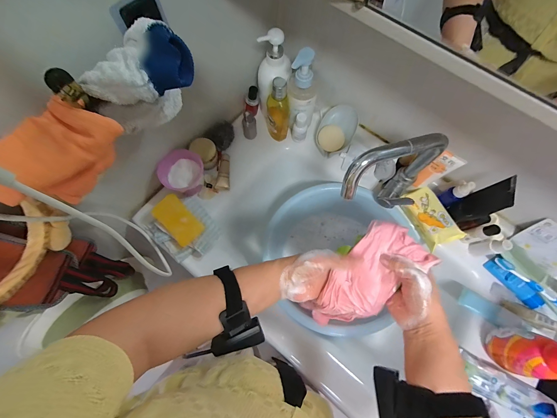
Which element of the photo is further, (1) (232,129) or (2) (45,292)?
(1) (232,129)

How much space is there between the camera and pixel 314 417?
33.0 centimetres

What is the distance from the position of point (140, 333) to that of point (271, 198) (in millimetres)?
455

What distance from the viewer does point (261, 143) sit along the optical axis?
61.3 cm

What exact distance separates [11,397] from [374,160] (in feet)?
1.360

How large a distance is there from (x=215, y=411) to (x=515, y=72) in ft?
2.693

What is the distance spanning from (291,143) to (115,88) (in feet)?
1.410

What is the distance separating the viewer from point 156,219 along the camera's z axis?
1.651 feet

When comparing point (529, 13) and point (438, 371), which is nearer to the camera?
point (438, 371)

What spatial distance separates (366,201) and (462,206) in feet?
0.586

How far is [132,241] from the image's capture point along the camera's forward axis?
628mm

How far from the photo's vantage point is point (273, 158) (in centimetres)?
64.0

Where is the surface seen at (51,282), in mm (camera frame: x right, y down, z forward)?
(-351, 114, 385)

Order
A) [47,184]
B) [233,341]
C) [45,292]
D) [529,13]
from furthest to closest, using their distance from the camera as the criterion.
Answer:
[529,13] → [45,292] → [233,341] → [47,184]

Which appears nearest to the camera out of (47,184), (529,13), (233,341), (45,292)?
(47,184)

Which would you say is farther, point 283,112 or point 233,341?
point 283,112

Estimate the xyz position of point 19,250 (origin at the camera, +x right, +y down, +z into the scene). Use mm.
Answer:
(-335, 54, 322)

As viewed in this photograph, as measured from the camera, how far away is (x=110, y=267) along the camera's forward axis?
55.2 centimetres

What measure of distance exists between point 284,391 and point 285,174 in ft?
1.551

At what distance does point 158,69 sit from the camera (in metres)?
0.276

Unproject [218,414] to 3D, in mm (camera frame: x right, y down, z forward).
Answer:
(-53, 180, 219)

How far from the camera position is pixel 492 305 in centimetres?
48.9

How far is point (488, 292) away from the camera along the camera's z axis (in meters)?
0.510
